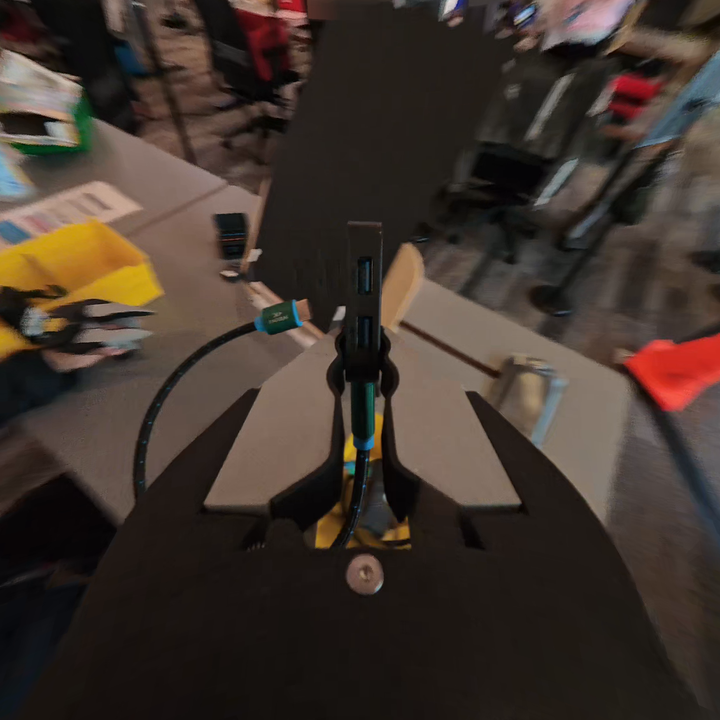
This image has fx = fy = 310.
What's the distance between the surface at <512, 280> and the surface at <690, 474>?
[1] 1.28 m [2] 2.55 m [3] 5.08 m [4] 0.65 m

[1] 1.28 m

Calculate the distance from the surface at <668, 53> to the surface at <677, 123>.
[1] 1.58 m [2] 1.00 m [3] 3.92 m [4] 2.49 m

[4] 2.49 m

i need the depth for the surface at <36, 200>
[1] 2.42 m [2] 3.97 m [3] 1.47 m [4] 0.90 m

[4] 0.90 m

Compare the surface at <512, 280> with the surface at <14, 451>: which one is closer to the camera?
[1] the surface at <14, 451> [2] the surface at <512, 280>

[1] the surface at <14, 451>

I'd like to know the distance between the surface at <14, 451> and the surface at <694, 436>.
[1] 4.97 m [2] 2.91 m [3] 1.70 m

[2] 2.91 m

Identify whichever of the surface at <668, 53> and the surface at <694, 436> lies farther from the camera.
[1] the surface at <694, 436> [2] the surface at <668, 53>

[2] the surface at <668, 53>

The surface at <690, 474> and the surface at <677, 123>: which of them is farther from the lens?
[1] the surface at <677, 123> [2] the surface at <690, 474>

[2] the surface at <690, 474>

